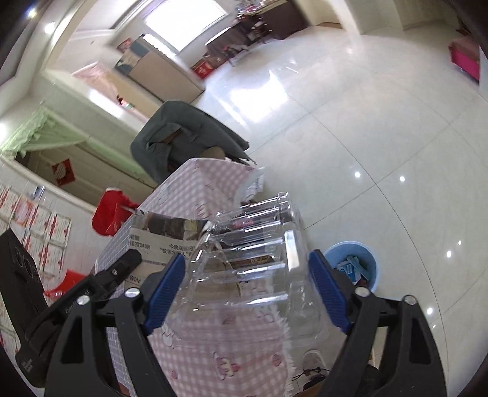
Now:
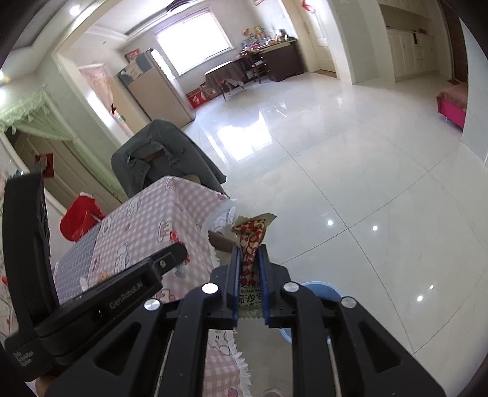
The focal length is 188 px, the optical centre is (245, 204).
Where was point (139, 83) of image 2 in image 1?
[139, 68]
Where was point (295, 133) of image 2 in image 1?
[310, 89]
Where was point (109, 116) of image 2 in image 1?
[117, 108]
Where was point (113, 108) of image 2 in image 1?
[120, 99]
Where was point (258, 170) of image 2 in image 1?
[279, 131]
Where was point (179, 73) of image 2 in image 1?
[178, 49]
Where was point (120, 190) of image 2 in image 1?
[145, 174]
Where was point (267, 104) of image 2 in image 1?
[277, 63]
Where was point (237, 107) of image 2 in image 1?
[246, 70]
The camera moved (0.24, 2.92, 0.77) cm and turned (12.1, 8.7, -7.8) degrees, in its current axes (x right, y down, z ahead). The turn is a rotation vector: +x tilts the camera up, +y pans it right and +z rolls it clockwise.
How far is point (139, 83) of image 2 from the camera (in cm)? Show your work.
Same point in image 1: (139, 68)
Lens distortion: too large to triangulate
Depth: about 248.2 cm
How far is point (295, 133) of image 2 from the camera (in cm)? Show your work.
Same point in image 1: (310, 89)
Lens distortion: too large to triangulate
Depth: about 164.4 cm
